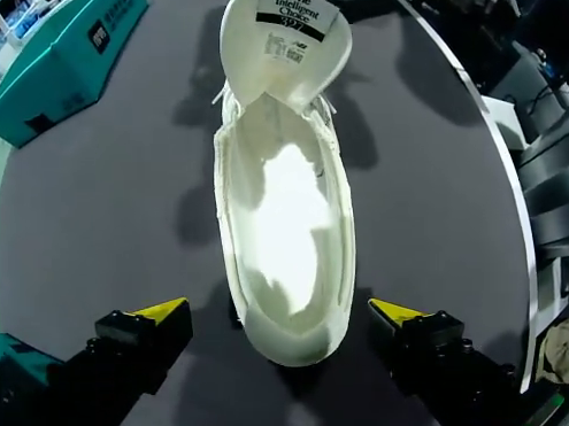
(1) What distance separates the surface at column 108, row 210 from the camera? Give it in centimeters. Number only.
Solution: 23.2
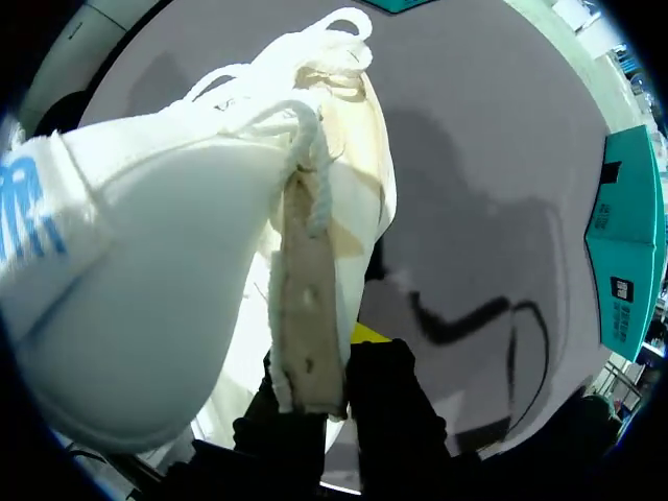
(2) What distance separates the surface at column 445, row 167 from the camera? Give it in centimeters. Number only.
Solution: 17.3
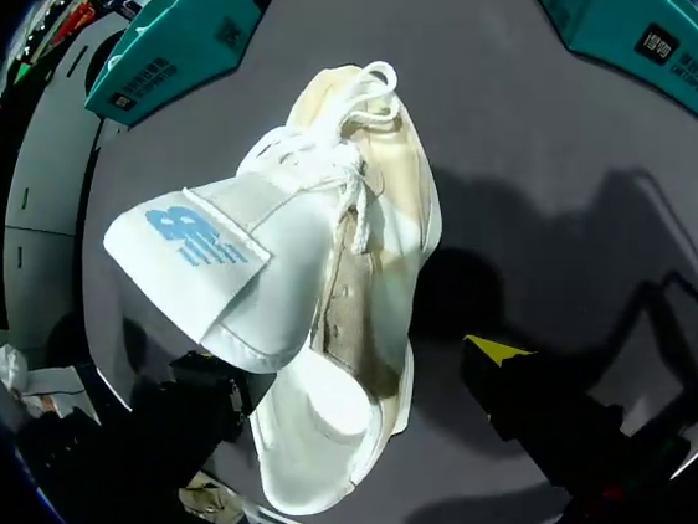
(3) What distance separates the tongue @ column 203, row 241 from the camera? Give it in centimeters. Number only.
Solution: 5.5
